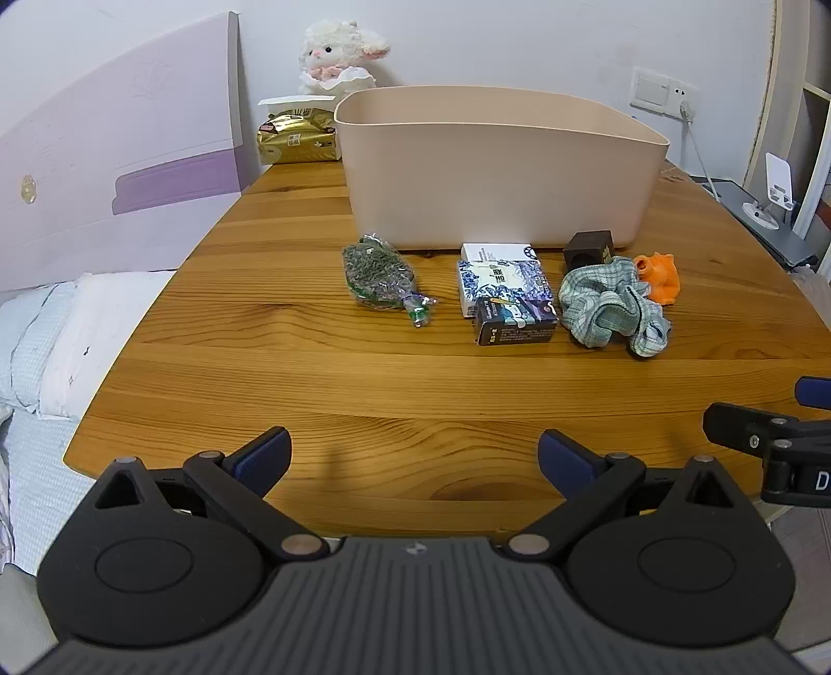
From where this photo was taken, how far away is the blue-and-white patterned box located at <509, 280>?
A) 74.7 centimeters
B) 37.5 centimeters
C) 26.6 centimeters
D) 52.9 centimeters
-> C
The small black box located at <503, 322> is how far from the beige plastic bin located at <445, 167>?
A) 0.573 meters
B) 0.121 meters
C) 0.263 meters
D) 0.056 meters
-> B
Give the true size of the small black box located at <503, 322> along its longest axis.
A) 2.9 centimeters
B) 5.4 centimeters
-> B
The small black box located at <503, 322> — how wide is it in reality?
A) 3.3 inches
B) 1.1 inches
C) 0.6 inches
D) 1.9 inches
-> B
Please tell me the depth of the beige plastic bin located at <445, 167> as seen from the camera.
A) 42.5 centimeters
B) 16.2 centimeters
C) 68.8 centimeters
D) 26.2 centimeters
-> D
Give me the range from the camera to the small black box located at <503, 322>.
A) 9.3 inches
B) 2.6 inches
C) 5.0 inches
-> A
